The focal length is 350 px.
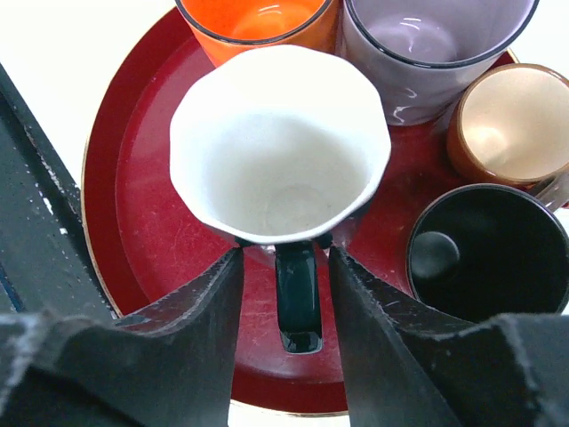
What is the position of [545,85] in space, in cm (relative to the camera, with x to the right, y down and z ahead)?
(13.6, -6.9, 18.2)

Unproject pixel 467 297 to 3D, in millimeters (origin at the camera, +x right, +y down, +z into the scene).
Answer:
(92, 42, 179)

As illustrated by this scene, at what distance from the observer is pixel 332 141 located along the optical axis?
13.8 cm

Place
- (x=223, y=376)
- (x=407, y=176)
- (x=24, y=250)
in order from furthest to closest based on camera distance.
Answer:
(x=24, y=250) > (x=407, y=176) > (x=223, y=376)

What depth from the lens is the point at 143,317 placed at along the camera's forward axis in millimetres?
78

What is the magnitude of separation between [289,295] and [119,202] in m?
0.187

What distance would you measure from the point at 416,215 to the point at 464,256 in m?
0.041

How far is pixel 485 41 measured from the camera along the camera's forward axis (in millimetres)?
187

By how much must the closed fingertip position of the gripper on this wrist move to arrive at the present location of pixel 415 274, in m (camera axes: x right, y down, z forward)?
(0.081, 0.020, 0.067)

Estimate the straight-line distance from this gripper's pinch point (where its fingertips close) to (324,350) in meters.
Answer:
0.110

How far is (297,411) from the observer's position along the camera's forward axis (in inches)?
8.24

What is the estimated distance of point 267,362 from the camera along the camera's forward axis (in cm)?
23.2

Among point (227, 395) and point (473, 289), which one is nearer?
point (227, 395)

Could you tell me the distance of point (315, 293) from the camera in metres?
0.128

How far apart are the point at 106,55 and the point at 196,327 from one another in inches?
11.32

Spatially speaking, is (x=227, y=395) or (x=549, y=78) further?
(x=549, y=78)

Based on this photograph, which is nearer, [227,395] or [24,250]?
[227,395]

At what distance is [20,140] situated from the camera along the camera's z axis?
282 mm

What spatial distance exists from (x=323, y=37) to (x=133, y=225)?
182mm

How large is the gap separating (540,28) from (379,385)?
0.285m

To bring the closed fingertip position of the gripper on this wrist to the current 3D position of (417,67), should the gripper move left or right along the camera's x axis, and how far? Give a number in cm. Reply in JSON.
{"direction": "right", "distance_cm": 6.1}

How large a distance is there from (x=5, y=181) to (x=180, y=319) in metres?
0.289

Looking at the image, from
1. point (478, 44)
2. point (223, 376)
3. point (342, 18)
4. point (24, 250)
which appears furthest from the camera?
point (24, 250)

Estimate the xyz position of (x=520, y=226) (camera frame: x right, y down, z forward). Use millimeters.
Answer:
(104, 5, 155)

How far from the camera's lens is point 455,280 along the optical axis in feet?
0.668

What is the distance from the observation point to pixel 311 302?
12.6 centimetres

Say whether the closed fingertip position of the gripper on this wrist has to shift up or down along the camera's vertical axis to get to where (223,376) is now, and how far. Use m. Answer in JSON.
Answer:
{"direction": "down", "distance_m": 0.033}
